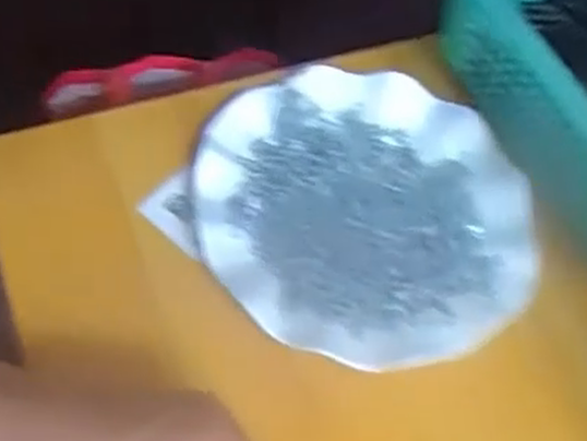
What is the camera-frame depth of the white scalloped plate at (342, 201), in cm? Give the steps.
Edges: (190, 218), (535, 218)
Actual span across the view: about 19.4 cm
Span in pixels = 535 - 190 = 345 px
Focal length: about 850 px
Distance from the camera = focal length * actual span / span in pixels = 850 * 19.4 / 345 = 47.8 cm
